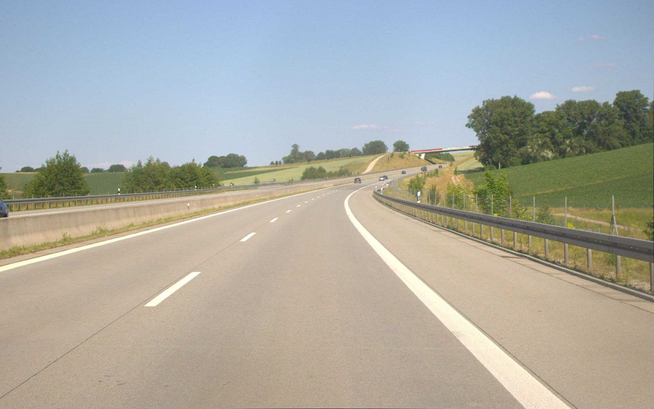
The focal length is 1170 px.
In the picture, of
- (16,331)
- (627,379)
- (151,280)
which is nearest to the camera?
(627,379)

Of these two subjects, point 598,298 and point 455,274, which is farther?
point 455,274

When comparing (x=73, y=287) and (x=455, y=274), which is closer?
(x=73, y=287)

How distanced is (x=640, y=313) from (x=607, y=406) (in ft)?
21.0

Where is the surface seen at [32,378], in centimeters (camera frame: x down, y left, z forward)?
(139, 231, 921)

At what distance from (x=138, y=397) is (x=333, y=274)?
1177 centimetres

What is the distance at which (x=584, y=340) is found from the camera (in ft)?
38.8

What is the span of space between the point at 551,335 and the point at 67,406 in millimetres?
5877

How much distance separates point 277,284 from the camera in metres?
18.3

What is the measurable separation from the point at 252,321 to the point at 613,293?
642cm

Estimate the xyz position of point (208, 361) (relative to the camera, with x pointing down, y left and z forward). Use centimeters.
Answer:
(139, 101, 1013)

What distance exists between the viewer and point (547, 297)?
1637cm

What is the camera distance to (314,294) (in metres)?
16.6

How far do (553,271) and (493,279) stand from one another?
2.25 m

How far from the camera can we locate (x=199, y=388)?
29.5 ft

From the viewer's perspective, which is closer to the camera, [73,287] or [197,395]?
[197,395]

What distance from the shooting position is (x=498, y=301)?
15.8 m

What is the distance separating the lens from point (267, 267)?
2194 centimetres

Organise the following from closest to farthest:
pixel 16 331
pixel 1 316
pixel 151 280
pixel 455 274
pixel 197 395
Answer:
pixel 197 395
pixel 16 331
pixel 1 316
pixel 151 280
pixel 455 274

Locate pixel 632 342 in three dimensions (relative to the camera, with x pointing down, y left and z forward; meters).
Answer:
(1.42, -3.09, 11.73)

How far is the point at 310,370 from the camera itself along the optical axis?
32.0ft

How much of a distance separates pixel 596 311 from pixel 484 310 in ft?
4.59

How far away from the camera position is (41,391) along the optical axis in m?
8.62
